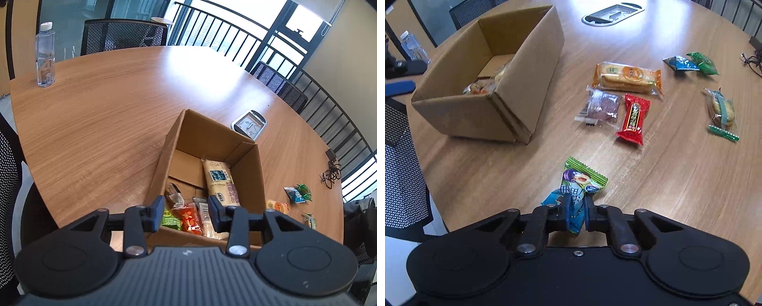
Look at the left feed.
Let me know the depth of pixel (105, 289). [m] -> The camera is 0.037 m from pixel (105, 289).
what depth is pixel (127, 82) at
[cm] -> 46.2 cm.
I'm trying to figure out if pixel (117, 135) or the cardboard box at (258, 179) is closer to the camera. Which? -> The cardboard box at (258, 179) is in front.
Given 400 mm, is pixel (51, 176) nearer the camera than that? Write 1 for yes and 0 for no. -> 1
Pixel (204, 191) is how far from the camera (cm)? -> It's about 33.0 cm away.
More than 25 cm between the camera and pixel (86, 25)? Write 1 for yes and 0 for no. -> 1
